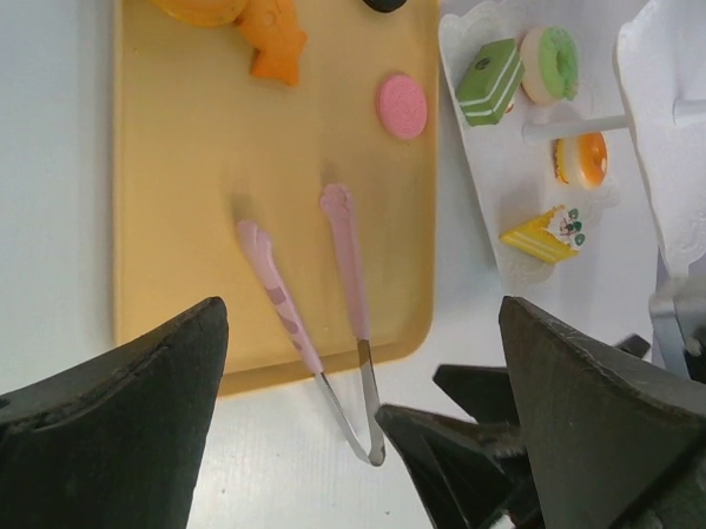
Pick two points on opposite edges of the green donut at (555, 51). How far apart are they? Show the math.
Actual span ~ 6.2 cm
Opposite edges: (558, 27), (558, 98)
Span in pixels = 98 - 27 = 71 px
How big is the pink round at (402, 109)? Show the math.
Actual span ~ 4.4 cm
Opposite edges: (392, 77), (412, 137)
Span in pixels = sqrt((412 - 392)**2 + (137 - 77)**2) = 63 px
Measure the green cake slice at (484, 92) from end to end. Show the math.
Actual span ~ 7.6 cm
Opposite edges: (469, 122), (512, 39)
Span in pixels = sqrt((512 - 469)**2 + (122 - 39)**2) = 93 px
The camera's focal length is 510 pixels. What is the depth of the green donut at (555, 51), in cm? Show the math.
Distance from the camera = focal length * actual span / span in pixels = 510 * 6.2 / 71 = 44.5 cm
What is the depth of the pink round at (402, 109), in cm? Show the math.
Distance from the camera = focal length * actual span / span in pixels = 510 * 4.4 / 63 = 35.6 cm
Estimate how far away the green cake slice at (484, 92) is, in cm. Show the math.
Distance from the camera = focal length * actual span / span in pixels = 510 * 7.6 / 93 = 41.7 cm
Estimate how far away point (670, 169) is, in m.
0.364
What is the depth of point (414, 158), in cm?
37.8
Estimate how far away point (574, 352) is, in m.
0.099
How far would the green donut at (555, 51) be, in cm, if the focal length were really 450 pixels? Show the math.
Distance from the camera = focal length * actual span / span in pixels = 450 * 6.2 / 71 = 39.3 cm
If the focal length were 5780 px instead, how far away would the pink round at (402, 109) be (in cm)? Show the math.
Distance from the camera = focal length * actual span / span in pixels = 5780 * 4.4 / 63 = 403.7 cm
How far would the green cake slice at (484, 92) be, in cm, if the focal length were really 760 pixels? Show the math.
Distance from the camera = focal length * actual span / span in pixels = 760 * 7.6 / 93 = 62.1 cm
